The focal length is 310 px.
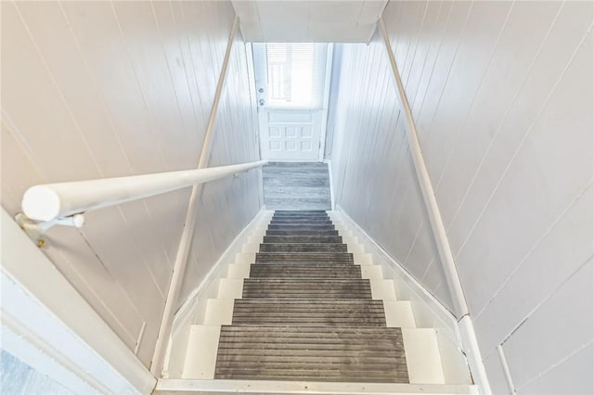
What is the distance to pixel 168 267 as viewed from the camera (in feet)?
3.60

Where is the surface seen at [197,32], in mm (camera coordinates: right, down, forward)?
(-469, -775, 1466)

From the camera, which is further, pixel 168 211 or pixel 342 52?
pixel 342 52

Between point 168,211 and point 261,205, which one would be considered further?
point 261,205

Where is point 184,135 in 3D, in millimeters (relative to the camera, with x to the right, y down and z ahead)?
(-462, -253, 1275)

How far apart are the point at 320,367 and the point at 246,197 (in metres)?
2.22

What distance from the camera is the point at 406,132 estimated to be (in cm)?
152

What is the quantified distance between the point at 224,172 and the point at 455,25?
1062mm

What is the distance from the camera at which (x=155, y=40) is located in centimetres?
102

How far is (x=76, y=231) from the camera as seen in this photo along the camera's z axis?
62 cm

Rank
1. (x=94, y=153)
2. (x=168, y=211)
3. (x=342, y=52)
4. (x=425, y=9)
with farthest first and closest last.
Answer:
(x=342, y=52) → (x=425, y=9) → (x=168, y=211) → (x=94, y=153)

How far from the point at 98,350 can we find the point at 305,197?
5145 millimetres

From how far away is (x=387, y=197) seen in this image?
2037 mm

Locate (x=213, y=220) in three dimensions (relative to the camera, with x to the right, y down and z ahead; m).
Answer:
(-0.48, 0.13, 1.76)

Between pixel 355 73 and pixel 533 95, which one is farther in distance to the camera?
pixel 355 73

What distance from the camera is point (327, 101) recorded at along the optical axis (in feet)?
17.1

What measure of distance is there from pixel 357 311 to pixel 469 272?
0.63 meters

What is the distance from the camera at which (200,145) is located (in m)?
1.49

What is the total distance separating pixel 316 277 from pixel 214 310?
736 mm

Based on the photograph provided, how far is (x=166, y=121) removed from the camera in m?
1.10

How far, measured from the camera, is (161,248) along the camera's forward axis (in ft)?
3.40

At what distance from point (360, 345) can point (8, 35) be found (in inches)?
50.6

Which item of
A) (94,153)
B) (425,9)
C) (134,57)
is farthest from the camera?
(425,9)
